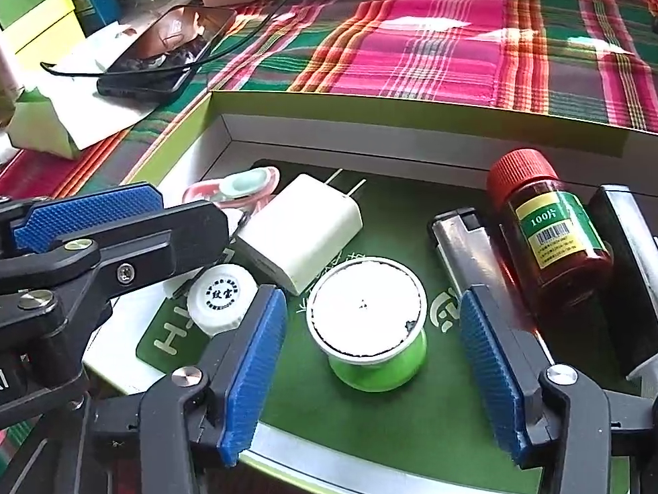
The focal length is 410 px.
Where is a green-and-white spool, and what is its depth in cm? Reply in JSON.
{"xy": [368, 322], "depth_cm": 10.8}
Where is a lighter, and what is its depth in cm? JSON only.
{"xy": [456, 253], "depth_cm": 14.4}
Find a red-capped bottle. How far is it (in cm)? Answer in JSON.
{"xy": [546, 225], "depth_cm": 12.2}
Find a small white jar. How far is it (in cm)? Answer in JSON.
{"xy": [223, 294], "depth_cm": 13.5}
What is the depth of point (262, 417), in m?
0.120
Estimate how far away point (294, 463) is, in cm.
10.9
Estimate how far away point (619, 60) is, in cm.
23.6
